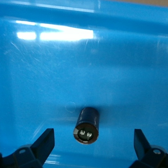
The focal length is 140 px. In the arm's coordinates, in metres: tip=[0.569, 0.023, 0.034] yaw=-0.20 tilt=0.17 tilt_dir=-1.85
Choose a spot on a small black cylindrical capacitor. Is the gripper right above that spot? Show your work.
Small black cylindrical capacitor: at (86, 126)
Spot straight below the gripper: (94, 136)
Error right in the image ≈ -0.007 m
Error up in the image ≈ 0.017 m
Image right, in the arm's axes = (cos(yaw), sin(yaw)) = (cos(-0.20), sin(-0.20)) = (0.980, -0.199)
Image up, in the arm's axes = (-sin(yaw), cos(yaw)) = (0.199, 0.980)
Move = error right × image right + error up × image up = -0.007 × (0.980, -0.199) + 0.017 × (0.199, 0.980) = (-0.003, 0.018) m
New position = tip + move = (0.569, 0.023) + (-0.003, 0.018) = (0.566, 0.041) m
Distance to move = √((-0.003)² + 0.018²) = 0.018 m
Lined up (within 0.02 m)? 0.018 < 0.02, so yes
